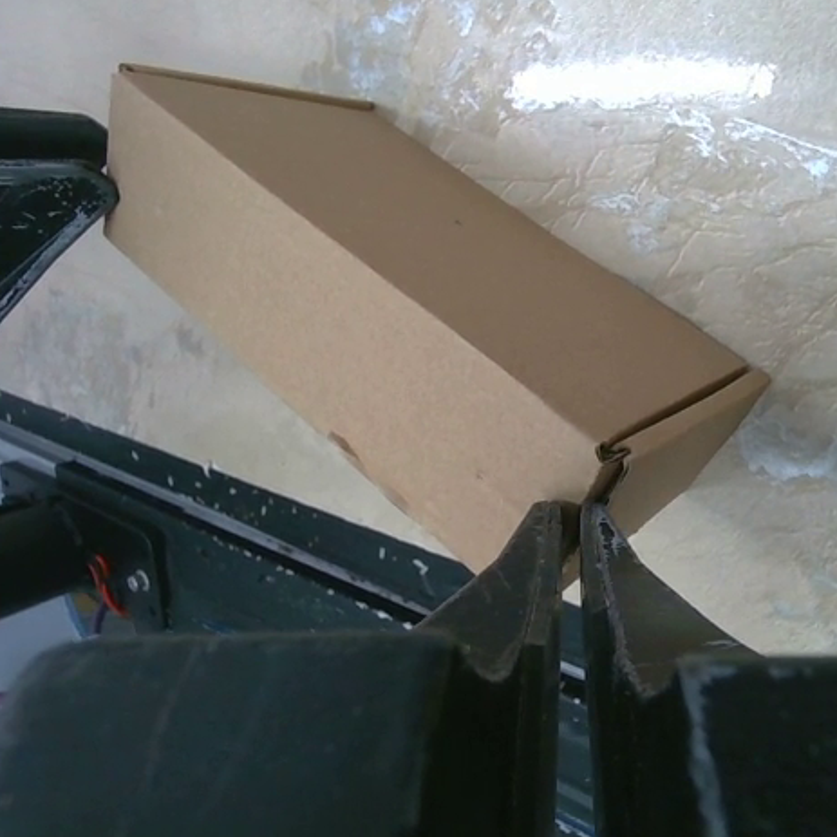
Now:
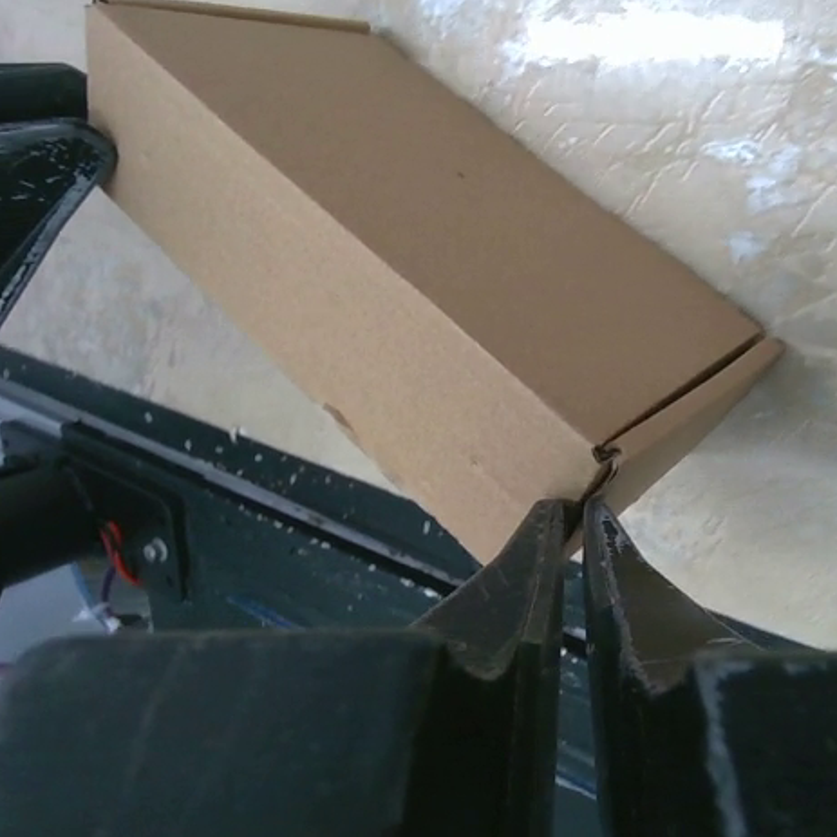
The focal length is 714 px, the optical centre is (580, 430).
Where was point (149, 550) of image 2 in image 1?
[132, 581]
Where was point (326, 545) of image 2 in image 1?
[290, 572]
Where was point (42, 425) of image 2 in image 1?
[38, 465]
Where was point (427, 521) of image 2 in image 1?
[384, 546]
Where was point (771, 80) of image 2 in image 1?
[640, 140]
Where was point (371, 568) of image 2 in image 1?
[330, 592]
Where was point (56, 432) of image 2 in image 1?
[51, 472]
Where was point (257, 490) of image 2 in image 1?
[231, 522]
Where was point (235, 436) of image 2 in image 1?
[209, 471]
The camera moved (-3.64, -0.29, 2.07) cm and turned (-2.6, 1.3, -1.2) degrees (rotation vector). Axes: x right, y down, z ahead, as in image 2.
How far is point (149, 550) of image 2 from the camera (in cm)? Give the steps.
Same point in image 1: (132, 581)
Lens distortion: small
Corrected for the turn = (132, 581) rotated by (2.6, -1.3, 1.2) degrees = (110, 540)
Parallax in x = 110 - 149 = -39 px
Pixels from centre = 110 - 580 = -470 px
Depth = (focal length · move right - pixels from centre · move ahead) / parallax = (714 · (-3.64) - (-470) · 2.07) / (-39) = (-2598.96 - (-972.9)) / (-39) = -1626.06 / (-39) = 41.7 cm
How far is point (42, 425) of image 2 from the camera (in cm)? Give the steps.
Same point in image 1: (38, 465)
Lens distortion: too large to triangulate
Estimated depth ≈ 46.5 cm
